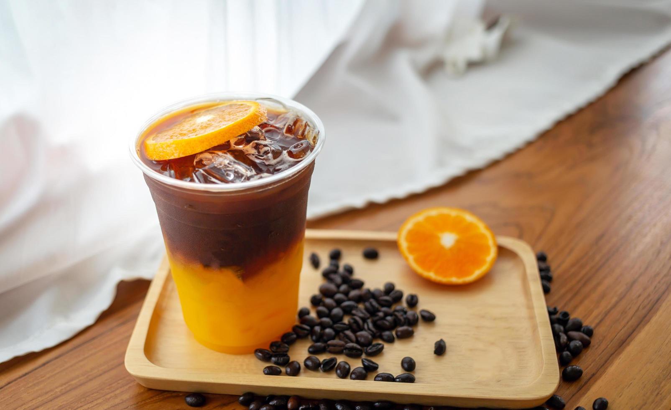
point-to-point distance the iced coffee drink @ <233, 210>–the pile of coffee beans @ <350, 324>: 110 mm
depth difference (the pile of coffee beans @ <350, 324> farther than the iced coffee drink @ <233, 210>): 69 mm
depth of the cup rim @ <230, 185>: 409 mm
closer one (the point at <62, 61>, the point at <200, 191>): the point at <200, 191>
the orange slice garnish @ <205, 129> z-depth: 431 mm
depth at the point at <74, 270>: 536 mm
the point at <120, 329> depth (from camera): 501 mm
